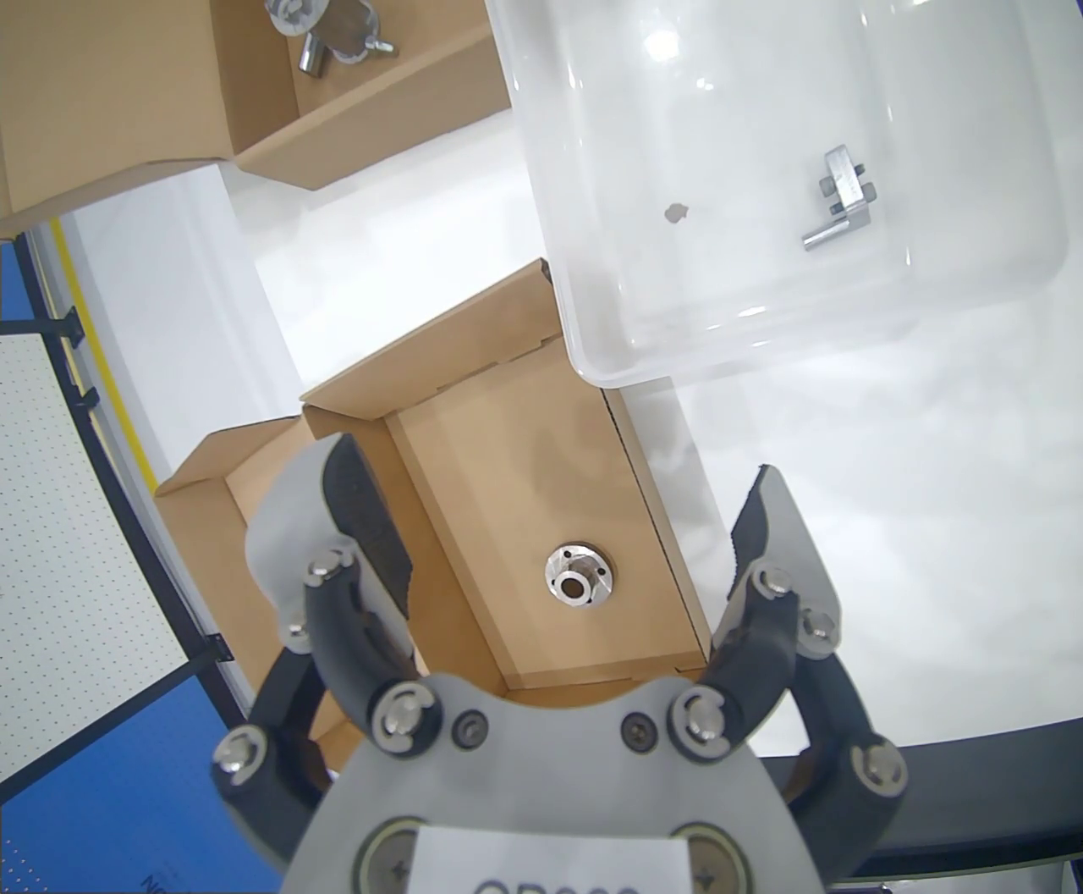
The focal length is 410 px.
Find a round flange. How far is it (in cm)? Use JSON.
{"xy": [578, 579], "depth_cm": 30.0}
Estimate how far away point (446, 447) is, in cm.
33.6
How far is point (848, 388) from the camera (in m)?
0.240
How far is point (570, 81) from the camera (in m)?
0.244
